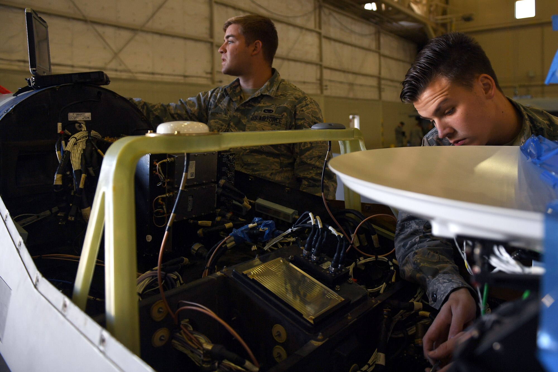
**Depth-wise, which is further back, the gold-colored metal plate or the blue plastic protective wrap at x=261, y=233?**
the blue plastic protective wrap

